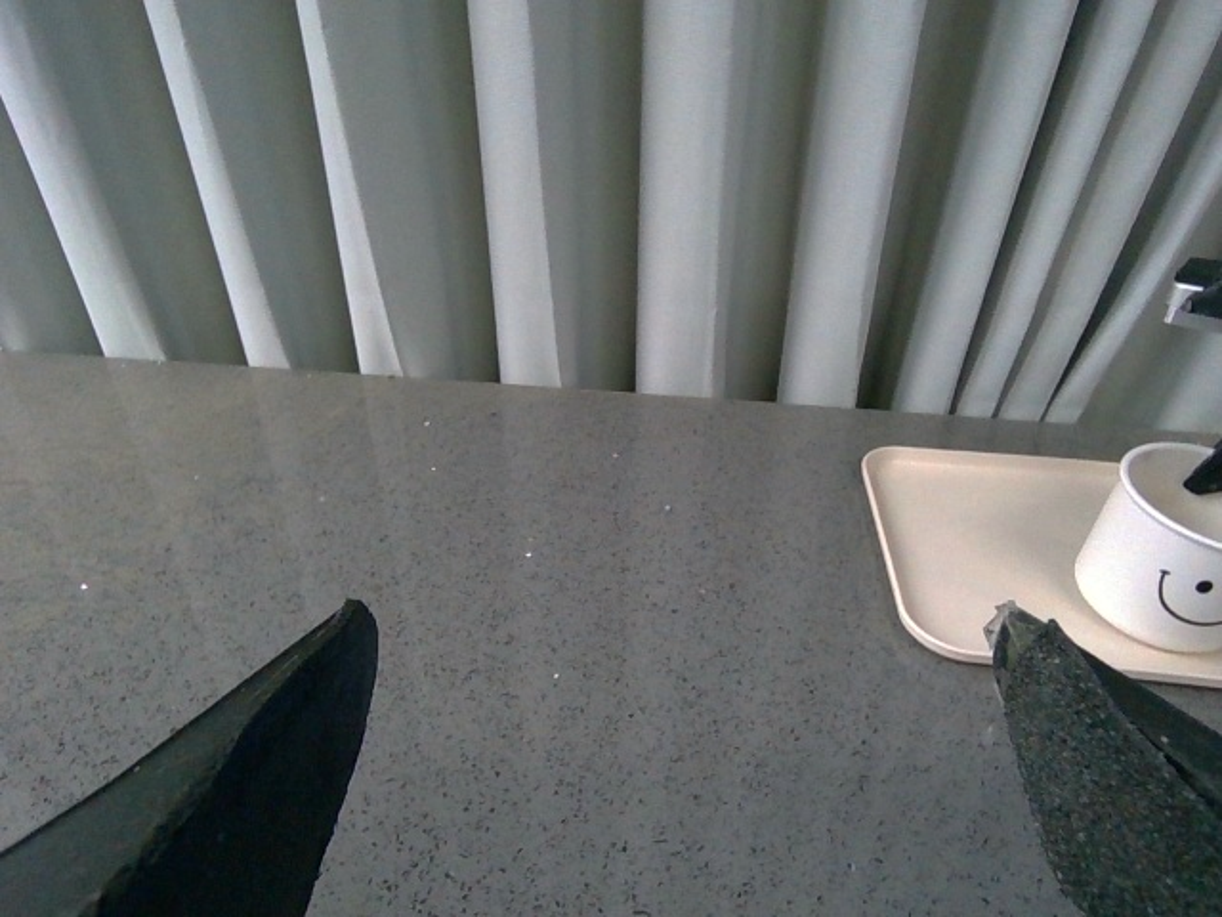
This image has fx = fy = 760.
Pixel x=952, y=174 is 20.3 cm above the table.
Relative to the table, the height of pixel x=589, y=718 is 0.0 cm.
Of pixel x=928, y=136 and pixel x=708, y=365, pixel x=928, y=136 is higher.
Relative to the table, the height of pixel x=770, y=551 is 0.0 cm.
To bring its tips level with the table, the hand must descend 23.7 cm.
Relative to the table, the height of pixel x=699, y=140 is 22.5 cm.
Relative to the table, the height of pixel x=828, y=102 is 25.2 cm.
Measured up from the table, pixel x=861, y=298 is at 10.1 cm.
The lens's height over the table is 30.8 cm.
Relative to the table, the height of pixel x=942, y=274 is 12.6 cm.
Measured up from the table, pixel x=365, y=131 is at 22.7 cm.
